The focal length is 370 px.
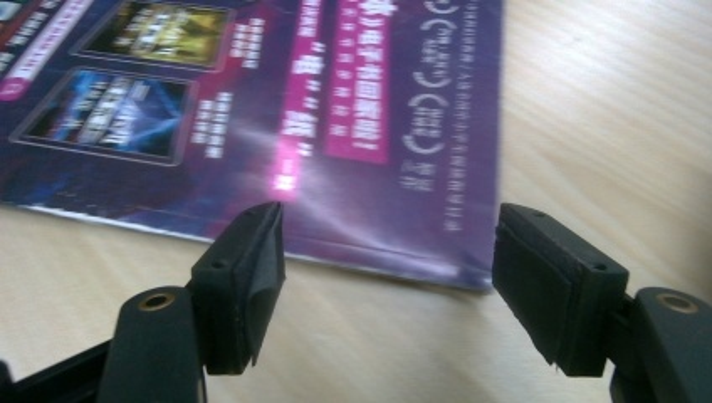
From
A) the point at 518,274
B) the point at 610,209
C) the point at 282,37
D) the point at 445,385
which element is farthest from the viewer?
the point at 282,37

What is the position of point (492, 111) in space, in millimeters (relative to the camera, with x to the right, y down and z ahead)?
(56, -36, 148)

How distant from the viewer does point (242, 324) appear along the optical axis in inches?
2.62

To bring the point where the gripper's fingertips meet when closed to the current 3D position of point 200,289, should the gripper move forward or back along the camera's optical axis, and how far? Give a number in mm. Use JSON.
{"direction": "back", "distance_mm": 49}

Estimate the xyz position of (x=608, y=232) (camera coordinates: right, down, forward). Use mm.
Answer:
(91, 11, 130)

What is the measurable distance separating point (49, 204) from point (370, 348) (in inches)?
4.92

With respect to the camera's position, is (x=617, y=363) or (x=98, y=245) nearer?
(x=617, y=363)

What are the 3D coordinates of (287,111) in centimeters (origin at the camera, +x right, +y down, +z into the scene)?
(-2.7, -3.6, 14.7)

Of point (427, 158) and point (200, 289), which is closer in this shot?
point (200, 289)

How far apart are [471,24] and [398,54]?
0.038 metres

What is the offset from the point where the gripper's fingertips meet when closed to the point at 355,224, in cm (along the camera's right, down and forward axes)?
(-0.9, 0.2, 1.7)

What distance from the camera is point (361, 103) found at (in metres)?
0.148

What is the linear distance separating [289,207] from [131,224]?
5.6cm

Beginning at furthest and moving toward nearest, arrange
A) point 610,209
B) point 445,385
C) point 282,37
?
point 282,37 → point 610,209 → point 445,385

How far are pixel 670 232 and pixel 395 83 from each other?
11.6 cm

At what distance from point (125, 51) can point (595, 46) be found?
0.709 feet

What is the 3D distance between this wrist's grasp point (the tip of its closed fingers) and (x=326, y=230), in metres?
0.025

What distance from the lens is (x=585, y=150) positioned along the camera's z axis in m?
0.146

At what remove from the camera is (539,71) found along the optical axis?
0.541 feet

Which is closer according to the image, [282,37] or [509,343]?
[509,343]

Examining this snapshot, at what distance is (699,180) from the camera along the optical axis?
139 mm

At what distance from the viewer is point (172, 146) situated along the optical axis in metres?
0.140

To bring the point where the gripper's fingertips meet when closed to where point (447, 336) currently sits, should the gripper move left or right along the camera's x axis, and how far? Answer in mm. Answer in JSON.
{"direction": "right", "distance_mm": 21}

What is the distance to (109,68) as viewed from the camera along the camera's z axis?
0.158m

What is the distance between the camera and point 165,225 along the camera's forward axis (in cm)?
12.8

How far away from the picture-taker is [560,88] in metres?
0.160

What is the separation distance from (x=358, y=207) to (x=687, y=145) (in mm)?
136
